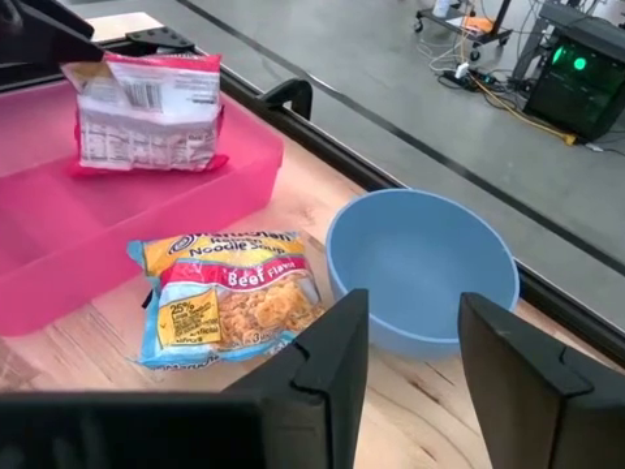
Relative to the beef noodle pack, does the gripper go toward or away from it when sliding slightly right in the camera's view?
away from
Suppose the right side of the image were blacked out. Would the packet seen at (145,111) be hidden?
no
